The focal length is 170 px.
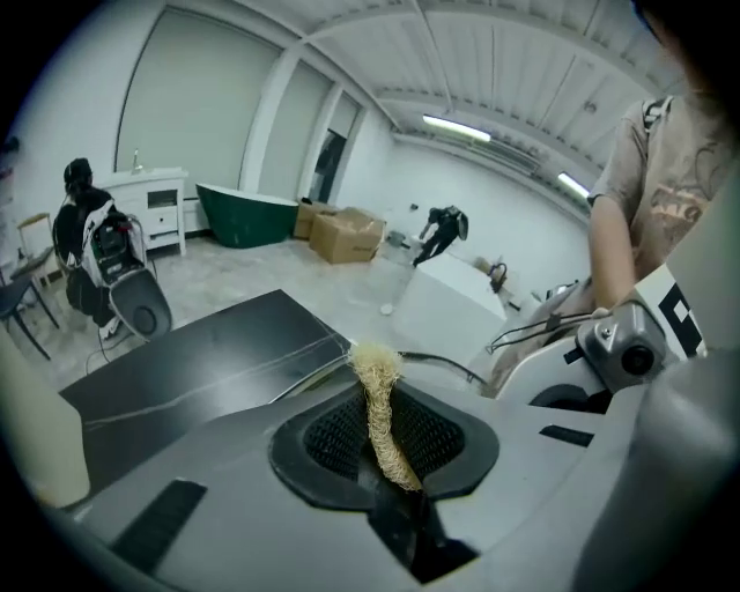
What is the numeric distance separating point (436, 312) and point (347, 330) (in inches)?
28.15

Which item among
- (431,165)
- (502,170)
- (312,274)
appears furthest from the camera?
(431,165)

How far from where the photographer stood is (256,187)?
2029 millimetres

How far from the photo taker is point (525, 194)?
2.677 m

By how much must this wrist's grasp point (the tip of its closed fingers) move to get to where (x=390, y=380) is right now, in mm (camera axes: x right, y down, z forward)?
(0, -3, -13)

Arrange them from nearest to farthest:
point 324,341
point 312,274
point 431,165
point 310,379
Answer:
point 310,379 → point 324,341 → point 312,274 → point 431,165

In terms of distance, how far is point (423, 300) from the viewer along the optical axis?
132.5 centimetres

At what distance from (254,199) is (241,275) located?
882mm

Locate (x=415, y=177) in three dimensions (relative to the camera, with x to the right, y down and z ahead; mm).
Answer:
(953, -2879, 3783)

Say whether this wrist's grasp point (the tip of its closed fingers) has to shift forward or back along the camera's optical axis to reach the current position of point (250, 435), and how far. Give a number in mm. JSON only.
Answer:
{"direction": "back", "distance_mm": 68}

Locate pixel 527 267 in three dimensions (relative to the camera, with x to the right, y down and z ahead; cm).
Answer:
(324.2, -58.0, 306.0)

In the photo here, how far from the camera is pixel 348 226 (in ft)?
7.022

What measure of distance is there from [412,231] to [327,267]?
2895 millimetres

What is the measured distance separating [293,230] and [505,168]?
13.534 ft

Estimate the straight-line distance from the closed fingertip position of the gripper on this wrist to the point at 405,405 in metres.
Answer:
0.025

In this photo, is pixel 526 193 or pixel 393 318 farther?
pixel 526 193

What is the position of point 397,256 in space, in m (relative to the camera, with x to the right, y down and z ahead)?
(0.416, -0.785, 3.502)

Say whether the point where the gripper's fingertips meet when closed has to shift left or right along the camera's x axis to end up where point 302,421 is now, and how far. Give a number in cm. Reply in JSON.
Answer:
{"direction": "left", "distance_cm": 3.7}

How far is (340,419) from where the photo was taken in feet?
0.239

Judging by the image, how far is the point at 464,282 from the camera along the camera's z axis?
1455 millimetres

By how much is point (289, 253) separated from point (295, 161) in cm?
173.2

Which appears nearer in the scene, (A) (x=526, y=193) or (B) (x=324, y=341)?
(B) (x=324, y=341)

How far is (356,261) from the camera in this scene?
2.496 meters

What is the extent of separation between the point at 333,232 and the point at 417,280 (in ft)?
4.237

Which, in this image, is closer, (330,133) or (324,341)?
(324,341)

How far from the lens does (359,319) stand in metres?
1.526

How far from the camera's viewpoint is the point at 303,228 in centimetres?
238.1
